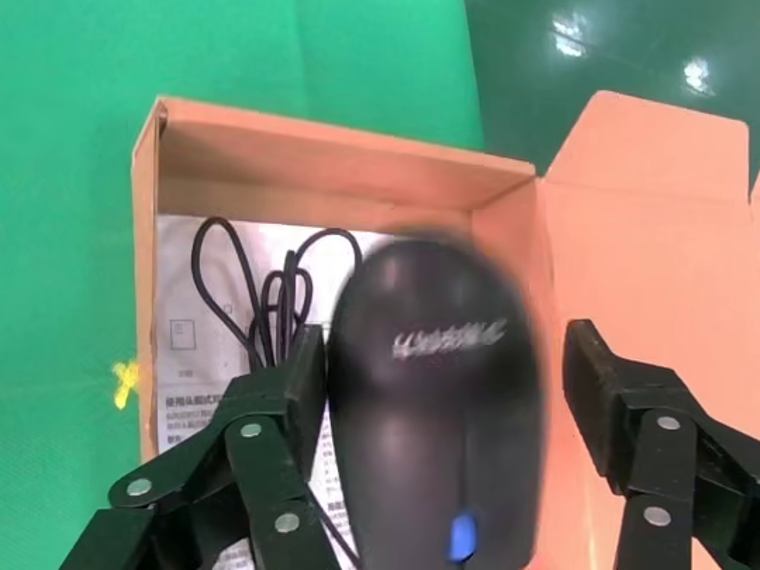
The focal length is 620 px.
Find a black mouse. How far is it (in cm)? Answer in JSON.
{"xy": [432, 353], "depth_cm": 13.3}
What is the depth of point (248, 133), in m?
0.210
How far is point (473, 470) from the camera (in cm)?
13.7
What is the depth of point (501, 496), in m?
0.143
